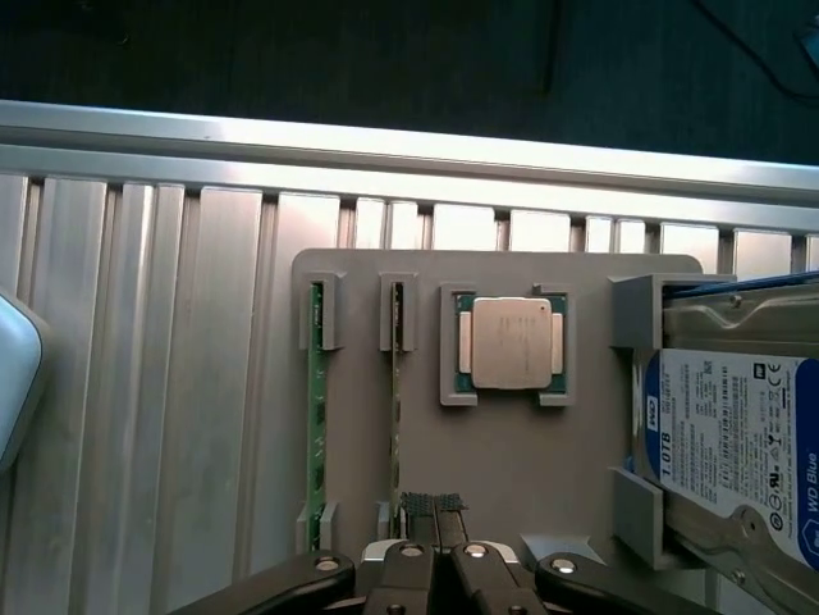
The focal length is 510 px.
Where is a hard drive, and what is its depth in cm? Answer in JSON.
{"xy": [726, 400], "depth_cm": 17.6}
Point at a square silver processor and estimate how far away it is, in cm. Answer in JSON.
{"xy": [509, 327], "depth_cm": 23.7}
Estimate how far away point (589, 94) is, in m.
1.15
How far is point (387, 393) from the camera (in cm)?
24.8
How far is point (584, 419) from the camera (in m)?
0.25
